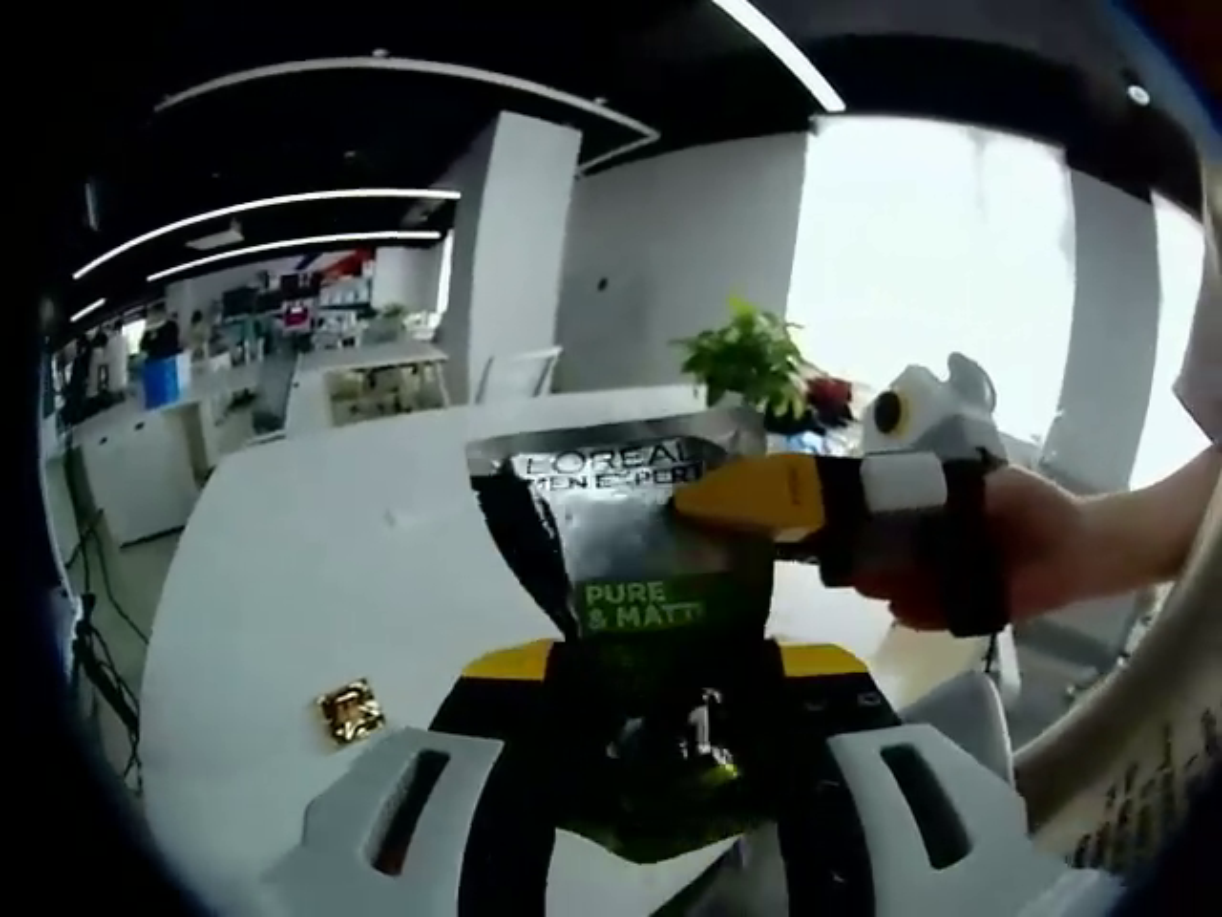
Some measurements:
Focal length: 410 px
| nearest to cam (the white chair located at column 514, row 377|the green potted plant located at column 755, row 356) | The green potted plant. |
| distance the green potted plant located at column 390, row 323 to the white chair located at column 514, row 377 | 124.4 inches. |
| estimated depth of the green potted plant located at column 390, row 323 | 129.9 inches. |
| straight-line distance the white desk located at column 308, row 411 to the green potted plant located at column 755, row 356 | 88.3 inches. |
